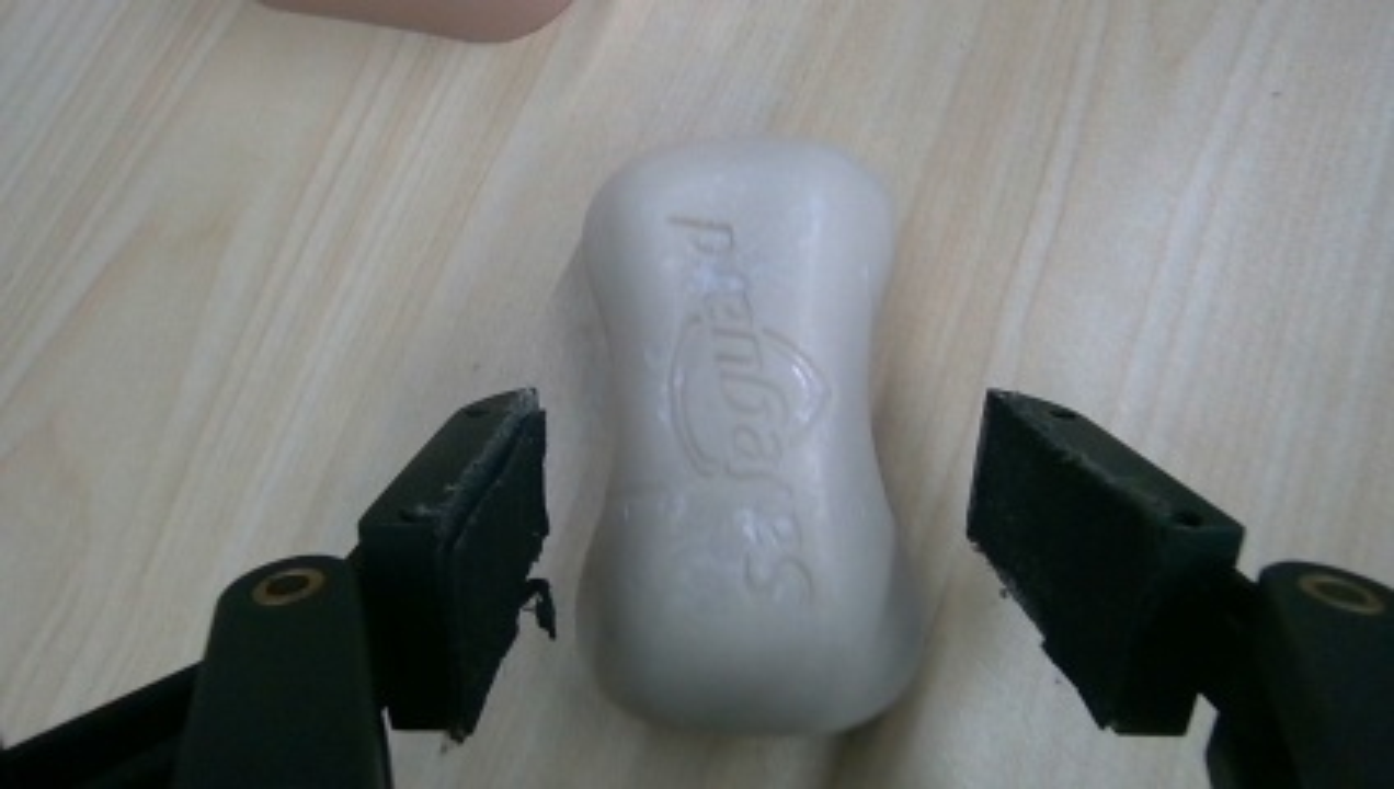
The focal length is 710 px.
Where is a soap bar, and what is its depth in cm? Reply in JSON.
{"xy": [751, 616], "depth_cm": 9.5}
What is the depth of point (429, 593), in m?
0.067
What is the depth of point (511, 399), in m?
0.094
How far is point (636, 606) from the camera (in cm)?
9.7
